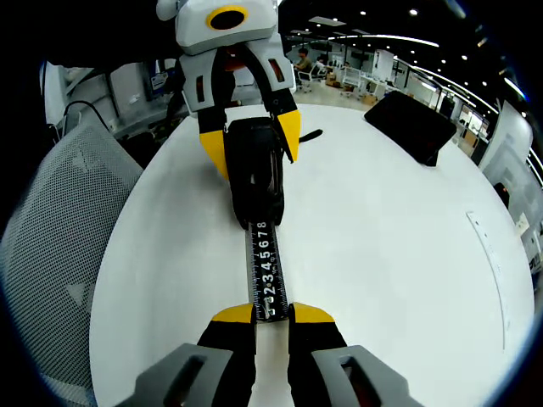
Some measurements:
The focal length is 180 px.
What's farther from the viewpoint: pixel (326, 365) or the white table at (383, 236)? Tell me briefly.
The white table at (383, 236) lies farther out.
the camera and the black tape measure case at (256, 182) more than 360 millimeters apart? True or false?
False.
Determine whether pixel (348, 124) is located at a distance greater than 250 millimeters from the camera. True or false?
True.
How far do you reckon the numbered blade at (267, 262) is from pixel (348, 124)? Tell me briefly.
Around 328 millimeters.
